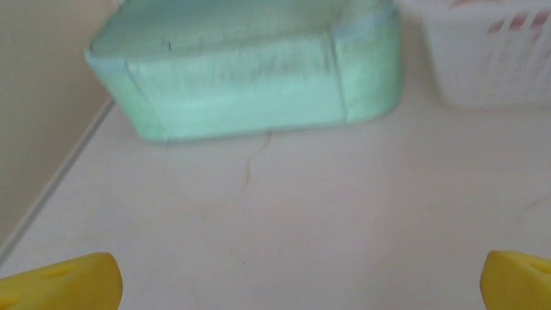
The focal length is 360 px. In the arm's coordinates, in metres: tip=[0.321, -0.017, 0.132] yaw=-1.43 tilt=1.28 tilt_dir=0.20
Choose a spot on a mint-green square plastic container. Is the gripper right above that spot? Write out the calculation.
Mint-green square plastic container: pixel (265, 32)
Where the gripper would land: below the picture
Error right in the picture ~ -0.026 m
Error up in the picture ~ 0.186 m
Picture right, in the arm's axes = (cos(yaw), sin(yaw)) = (cos(-1.43), sin(-1.43)) = (0.140, -0.990)
Picture up, in the arm's axes = (-sin(yaw), cos(yaw)) = (0.990, 0.140)
Move = error right * picture right + error up * picture up = -0.026 * (0.140, -0.990) + 0.186 * (0.990, 0.140) = (0.180, 0.052) m
Target = tip + move = (0.321, -0.017) + (0.180, 0.052) = (0.501, 0.035) m
Length of the move = sqrt(0.180**2 + 0.052**2) = 0.187 m
Lined up (within 0.02 m)? 0.187 >= 0.02, so no
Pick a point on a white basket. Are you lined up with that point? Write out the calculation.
White basket: pixel (513, 49)
Where the gripper would land: below the picture
Error right in the picture ~ 0.119 m
Error up in the picture ~ 0.140 m
Picture right, in the arm's axes = (cos(yaw), sin(yaw)) = (cos(-1.43), sin(-1.43)) = (0.140, -0.990)
Picture up, in the arm's axes = (-sin(yaw), cos(yaw)) = (0.990, 0.140)
Move = error right * picture right + error up * picture up = 0.119 * (0.140, -0.990) + 0.140 * (0.990, 0.140) = (0.155, -0.098) m
Target = tip + move = (0.321, -0.017) + (0.155, -0.098) = (0.476, -0.115) m
Length of the move = sqrt(0.155**2 + (-0.098)**2) = 0.183 m
Lined up (within 0.02 m)? 0.183 >= 0.02, so no
